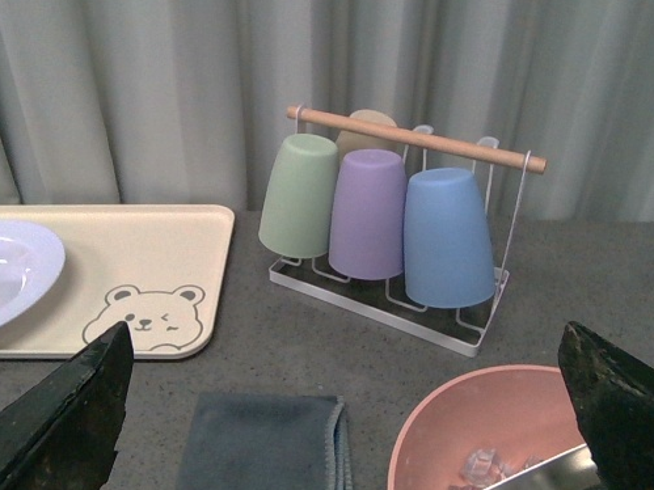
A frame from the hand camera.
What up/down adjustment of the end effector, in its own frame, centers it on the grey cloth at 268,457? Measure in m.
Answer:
down by 0.269 meters
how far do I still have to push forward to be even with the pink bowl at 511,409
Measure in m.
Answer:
approximately 0.154 meters
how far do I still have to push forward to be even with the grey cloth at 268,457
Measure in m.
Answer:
approximately 0.163 meters
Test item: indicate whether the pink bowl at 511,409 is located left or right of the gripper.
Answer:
right
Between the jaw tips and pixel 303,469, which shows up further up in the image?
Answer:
the jaw tips
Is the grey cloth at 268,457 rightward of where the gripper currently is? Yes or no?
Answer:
no
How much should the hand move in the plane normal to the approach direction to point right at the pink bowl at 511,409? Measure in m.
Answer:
right by 0.134 meters; down by 0.206 meters
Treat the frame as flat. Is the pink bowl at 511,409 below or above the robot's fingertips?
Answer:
below
